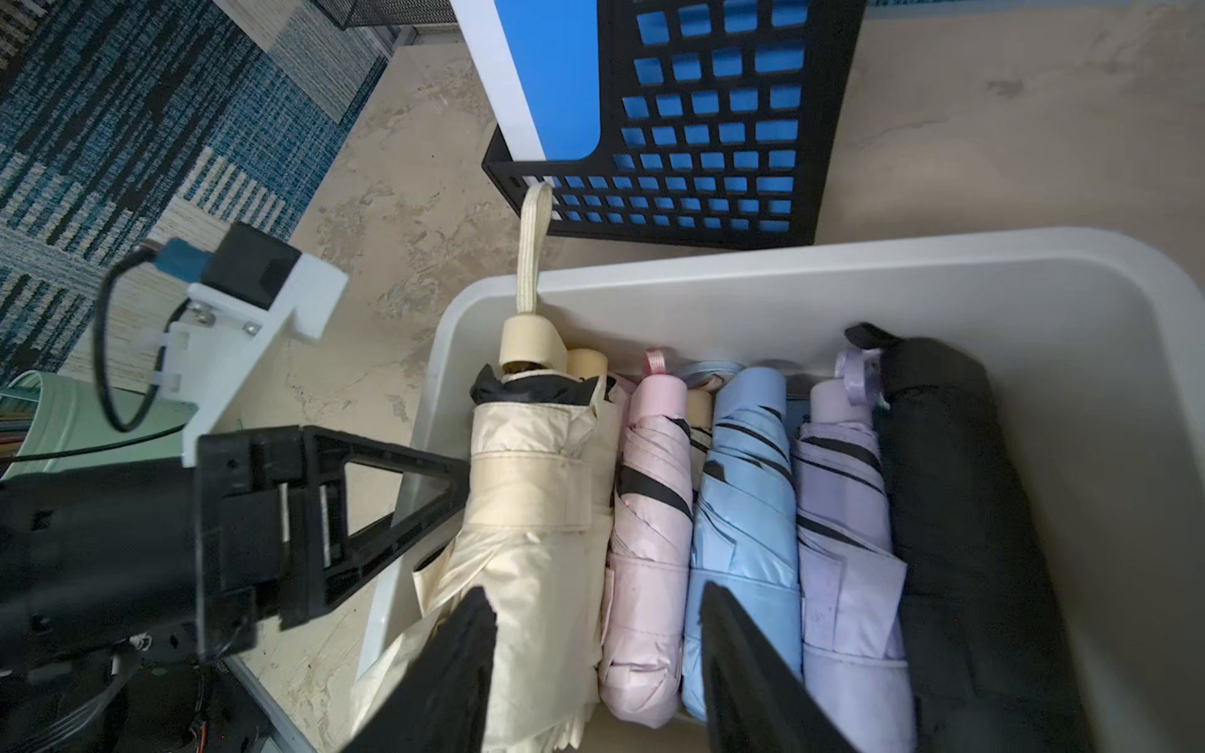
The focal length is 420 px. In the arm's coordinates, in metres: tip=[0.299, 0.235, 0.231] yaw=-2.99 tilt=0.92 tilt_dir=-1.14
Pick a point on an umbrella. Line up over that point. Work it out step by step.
Umbrella: at (742, 550)
Where the gripper would land: (685, 591)
Gap right in the picture ≈ 0.029 m
Gap up in the picture ≈ 0.017 m
Picture right, in the arm's axes = (cos(yaw), sin(yaw)) = (cos(-2.99), sin(-2.99)) = (-0.989, -0.151)
Picture up, in the arm's axes = (-sin(yaw), cos(yaw)) = (0.151, -0.989)
Move = gap right * picture right + gap up * picture up = 0.029 * (-0.989, -0.151) + 0.017 * (0.151, -0.989) = (-0.026, -0.021) m
Goal = tip + move = (0.299, 0.235) + (-0.026, -0.021) = (0.273, 0.214) m
Distance to move = sqrt((-0.026)^2 + (-0.021)^2) = 0.033 m
Lined up before moving (within 0.02 m)? 0.033 >= 0.02, so no
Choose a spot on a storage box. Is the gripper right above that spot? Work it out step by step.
Storage box: at (1073, 309)
Where the gripper would land: (685, 591)
Gap right in the picture ≈ 0.152 m
Gap up in the picture ≈ 0.090 m
Picture right, in the arm's axes = (cos(yaw), sin(yaw)) = (cos(-2.99), sin(-2.99)) = (-0.989, -0.151)
Picture up, in the arm's axes = (-sin(yaw), cos(yaw)) = (0.151, -0.989)
Move = gap right * picture right + gap up * picture up = 0.152 * (-0.989, -0.151) + 0.090 * (0.151, -0.989) = (-0.137, -0.112) m
Goal = tip + move = (0.299, 0.235) + (-0.137, -0.112) = (0.162, 0.123) m
Distance to move = sqrt((-0.137)^2 + (-0.112)^2) = 0.177 m
Lined up (within 0.02 m)? 0.177 >= 0.02, so no
